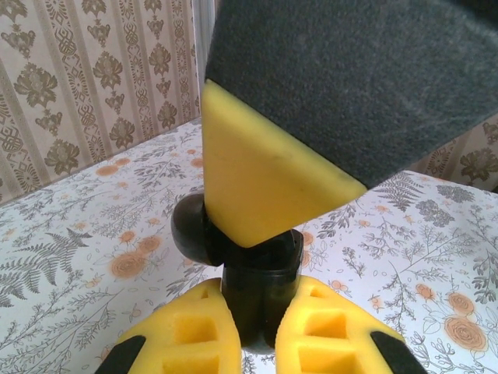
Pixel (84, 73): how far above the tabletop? 0.163 meters
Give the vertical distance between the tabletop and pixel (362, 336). 0.246 meters
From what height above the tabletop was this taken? 0.303 meters
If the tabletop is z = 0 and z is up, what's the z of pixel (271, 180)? 0.274 meters
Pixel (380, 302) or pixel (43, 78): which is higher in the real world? pixel (43, 78)
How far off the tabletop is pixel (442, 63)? 0.295 meters
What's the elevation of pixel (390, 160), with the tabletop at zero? 0.281 meters
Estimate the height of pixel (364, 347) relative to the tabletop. 0.247 meters
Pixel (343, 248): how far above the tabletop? 0.000 meters
